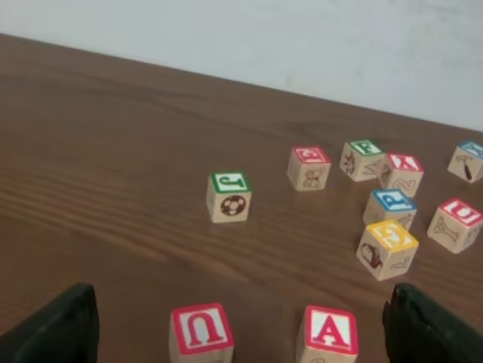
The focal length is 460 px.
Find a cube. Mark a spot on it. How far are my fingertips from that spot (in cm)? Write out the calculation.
Where the fingertips would meet: pixel (234, 309), depth ≈ 9.5 cm
Cube: pixel (330, 344), depth ≈ 25.3 cm
Ahead = object depth - fingertip depth = 25.3 - 9.5 = 15.8 cm
Right of the fingertips ≈ 5.2 cm
Down from the fingertips ≈ 7.6 cm
Total distance = √(ahead² + right² + down²) = √(15.8² + 5.2² + 7.6²) = 18.3 cm
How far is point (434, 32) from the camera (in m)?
0.552
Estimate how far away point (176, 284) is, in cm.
31.5
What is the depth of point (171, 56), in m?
0.650
